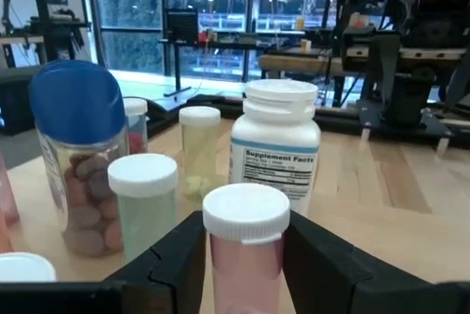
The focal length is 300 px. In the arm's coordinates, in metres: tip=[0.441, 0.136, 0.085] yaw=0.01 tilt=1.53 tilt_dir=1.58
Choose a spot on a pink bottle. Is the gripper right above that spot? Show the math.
Pink bottle: at (245, 252)
Going straight down, the gripper lands at: (240, 223)
Offset right in the picture ≈ -0.001 m
Offset up in the picture ≈ -0.025 m
Picture right, in the arm's axes = (cos(yaw), sin(yaw)) = (cos(0.01), sin(0.01)) = (1.000, 0.010)
Picture up, in the arm's axes = (-sin(yaw), cos(yaw)) = (-0.010, 1.000)
Move = offset right × picture right + offset up × picture up = -0.001 × (1.000, 0.010) + (-0.025) × (-0.010, 1.000) = (-0.001, -0.025) m
Target = tip + move = (0.441, 0.136) + (-0.001, -0.025) = (0.440, 0.111) m
Length of the move = √((-0.001)² + (-0.025)²) = 0.025 m
Lined up (within 0.02 m)? 0.025 ≥ 0.02, so no
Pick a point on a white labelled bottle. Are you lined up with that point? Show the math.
White labelled bottle: at (275, 140)
Going straight down, the gripper lands at: (240, 223)
Offset right in the picture ≈ 0.023 m
Offset up in the picture ≈ 0.059 m
Picture right, in the arm's axes = (cos(yaw), sin(yaw)) = (cos(0.01), sin(0.01)) = (1.000, 0.010)
Picture up, in the arm's axes = (-sin(yaw), cos(yaw)) = (-0.010, 1.000)
Move = offset right × picture right + offset up × picture up = 0.023 × (1.000, 0.010) + 0.059 × (-0.010, 1.000) = (0.022, 0.059) m
Target = tip + move = (0.441, 0.136) + (0.022, 0.059) = (0.463, 0.195) m
Length of the move = √(0.022² + 0.059²) = 0.063 m
Lined up (within 0.02 m)? 0.063 ≥ 0.02, so no
